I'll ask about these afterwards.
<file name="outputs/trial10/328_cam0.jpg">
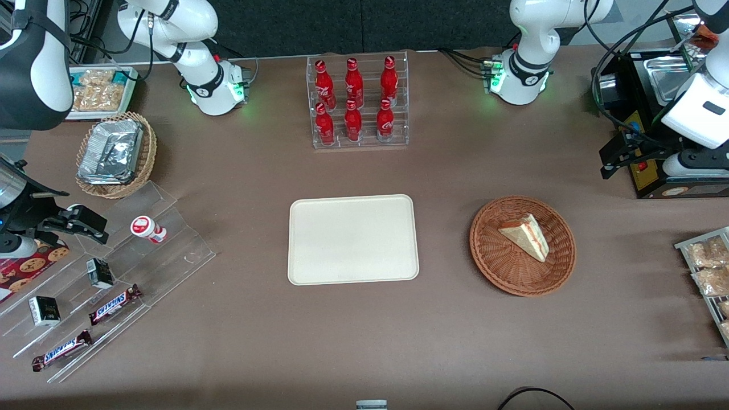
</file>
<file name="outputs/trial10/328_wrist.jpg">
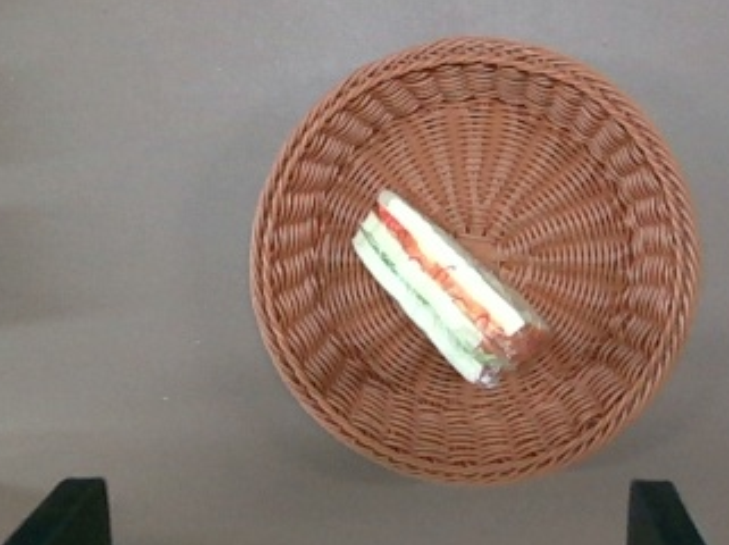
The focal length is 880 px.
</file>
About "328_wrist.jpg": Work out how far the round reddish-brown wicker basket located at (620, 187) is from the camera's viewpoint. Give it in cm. 61.0
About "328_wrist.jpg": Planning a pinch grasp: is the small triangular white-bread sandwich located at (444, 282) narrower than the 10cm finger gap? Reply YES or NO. YES
